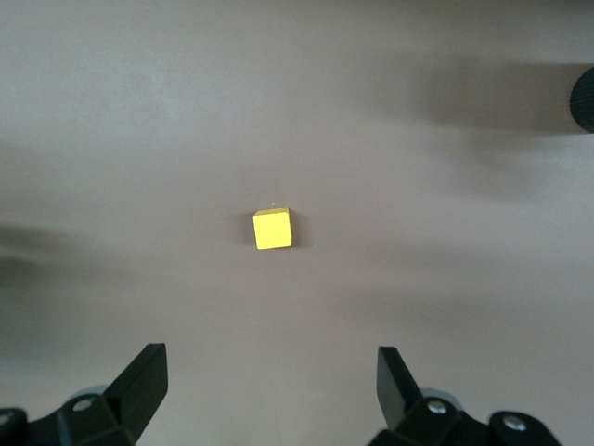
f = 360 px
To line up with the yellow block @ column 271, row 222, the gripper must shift left.
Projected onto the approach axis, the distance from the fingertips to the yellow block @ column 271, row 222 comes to 14 inches.
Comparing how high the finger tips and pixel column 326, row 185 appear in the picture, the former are lower.
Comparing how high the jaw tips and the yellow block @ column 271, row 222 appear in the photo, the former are lower.
